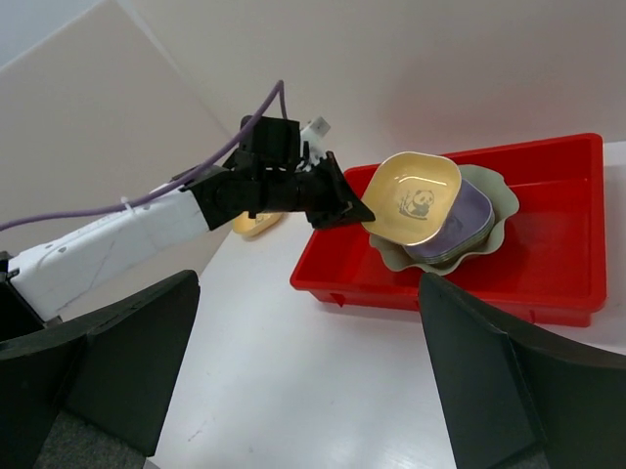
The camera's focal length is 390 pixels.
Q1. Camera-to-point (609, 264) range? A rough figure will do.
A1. about 485 millimeters

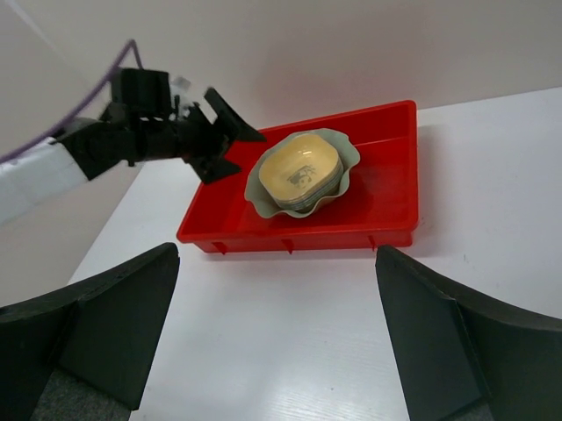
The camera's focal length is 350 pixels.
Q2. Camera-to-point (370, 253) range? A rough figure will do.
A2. about 553 millimeters

